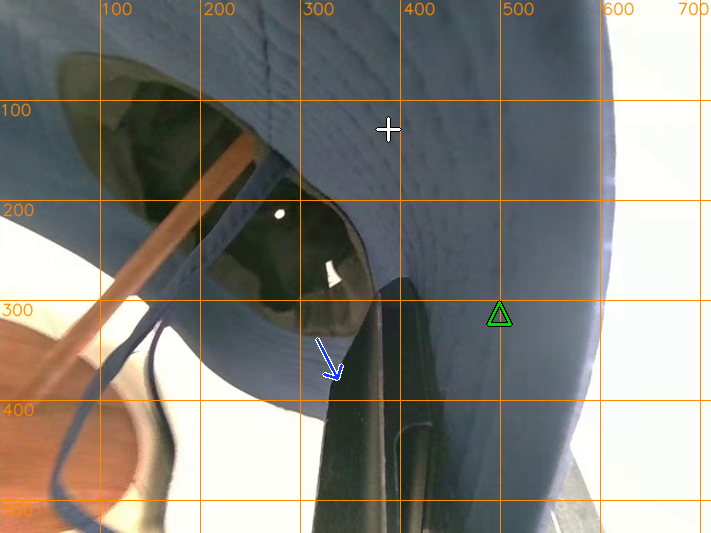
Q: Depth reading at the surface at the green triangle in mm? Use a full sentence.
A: The camera is 62 millimetres from the surface at the green triangle.
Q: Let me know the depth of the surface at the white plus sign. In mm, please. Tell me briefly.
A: Close to 78 millimetres.
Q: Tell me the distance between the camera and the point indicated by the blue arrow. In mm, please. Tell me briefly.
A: 82 millimetres or so.
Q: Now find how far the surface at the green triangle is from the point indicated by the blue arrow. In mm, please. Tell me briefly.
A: Approximately 34 millimetres.
